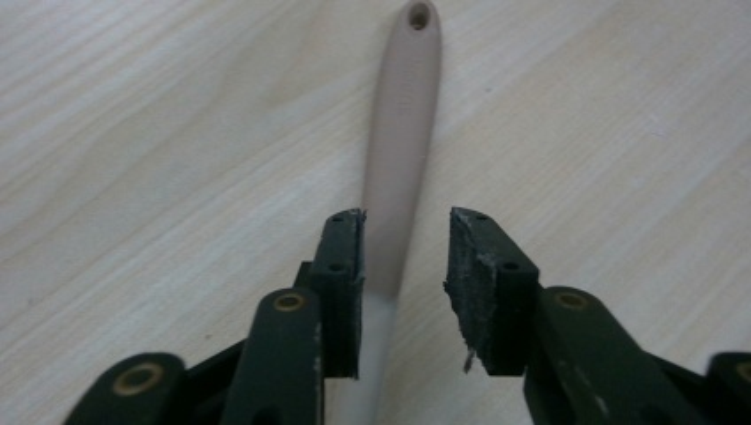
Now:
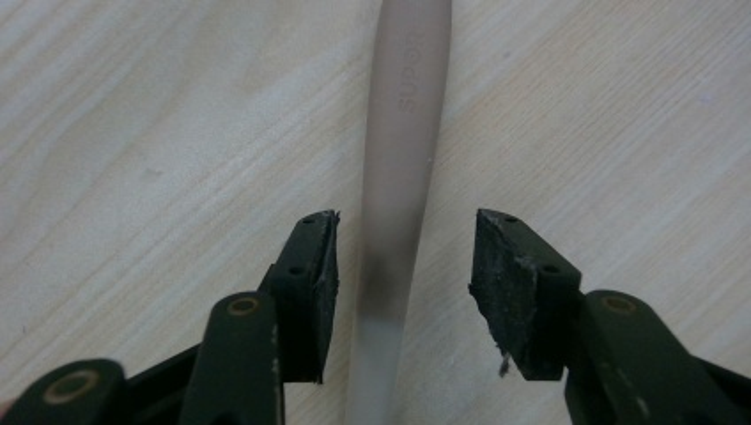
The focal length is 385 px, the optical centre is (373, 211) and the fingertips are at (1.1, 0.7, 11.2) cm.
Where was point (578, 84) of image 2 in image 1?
[549, 115]
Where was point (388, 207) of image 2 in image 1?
[386, 197]
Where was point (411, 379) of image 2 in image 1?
[403, 379]
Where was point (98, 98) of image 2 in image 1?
[146, 103]
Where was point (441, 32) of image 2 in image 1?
[434, 61]
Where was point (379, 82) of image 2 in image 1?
[382, 96]
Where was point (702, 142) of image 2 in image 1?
[662, 168]
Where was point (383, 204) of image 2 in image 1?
[380, 194]
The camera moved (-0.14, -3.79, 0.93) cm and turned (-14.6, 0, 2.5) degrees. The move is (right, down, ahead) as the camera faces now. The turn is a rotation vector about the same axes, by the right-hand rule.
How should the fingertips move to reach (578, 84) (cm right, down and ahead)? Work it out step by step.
Same point in image 1: (549, 115)
Lens distortion: small
With the camera's turn undone = (549, 115) rotated by (14.6, 0, -2.5) degrees = (561, -8)
Parallax in y = -8 − 84 = -92 px
Pixels from centre = -8 − 211 = -219 px
Depth = (focal length × move down − pixels from centre × move ahead) / parallax = (385 × (-3.79) − (-219) × 0.93) / (-92) = (-1459.15 − (-203.67)) / (-92) = -1255.48 / (-92) = 13.6 cm
Right of the camera = (x − centre x) × depth / focal length = (578 − 373) × 13.6 / 385 = 7.2 cm
Down from the camera = (y − centre y) × depth / focal length = (84 − 211) × 13.6 / 385 = -4.5 cm
From the fingertips = (right, down, depth) − fingertips = (7.2, -4.5, 13.6) − (1.1, 0.7, 11.2) = (6.1, -5.2, 2.4) cm
Between the fingers? no
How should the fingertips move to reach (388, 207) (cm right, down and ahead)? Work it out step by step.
Same point in image 1: (386, 197)
Lens distortion: small
With the camera's turn undone = (386, 197) rotated by (14.6, 0, -2.5) degrees = (384, 95)
Parallax in y = 95 − 207 = -112 px
Pixels from centre = 95 − 211 = -116 px
Depth = (focal length × move down − pixels from centre × move ahead) / parallax = (385 × (-3.79) − (-116) × 0.93) / (-112) = (-1459.15 − (-107.88)) / (-112) = -1351.27 / (-112) = 12.1 cm
Right of the camera = (x − centre x) × depth / focal length = (388 − 373) × 12.1 / 385 = 0.5 cm
Down from the camera = (y − centre y) × depth / focal length = (207 − 211) × 12.1 / 385 = -0.1 cm
From the fingertips = (right, down, depth) − fingertips = (0.5, -0.1, 12.1) − (1.1, 0.7, 11.2) = (-0.6, -0.8, 0.9) cm
Between the fingers? maybe
